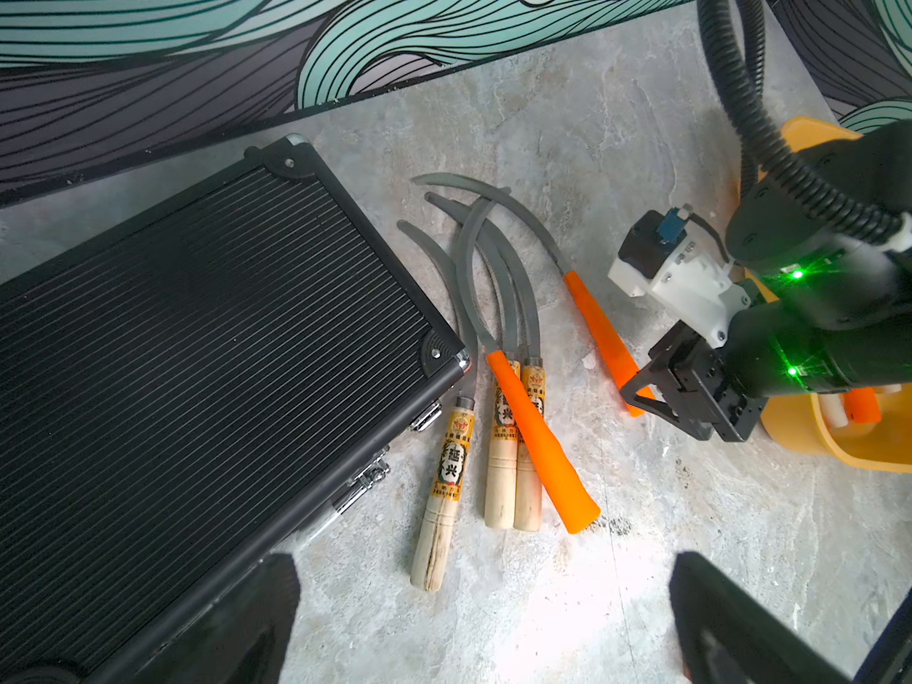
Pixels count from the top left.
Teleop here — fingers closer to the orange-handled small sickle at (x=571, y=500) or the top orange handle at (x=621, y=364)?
the orange-handled small sickle
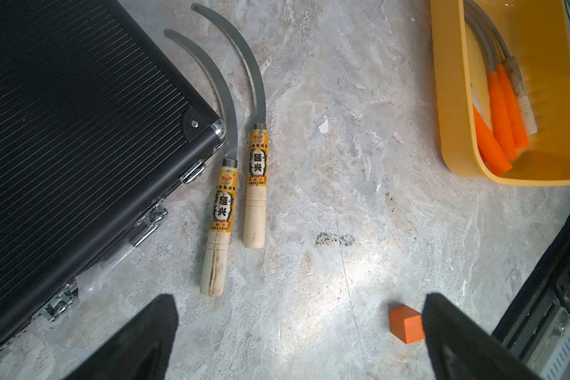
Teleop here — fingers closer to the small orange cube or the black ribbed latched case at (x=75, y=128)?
the black ribbed latched case
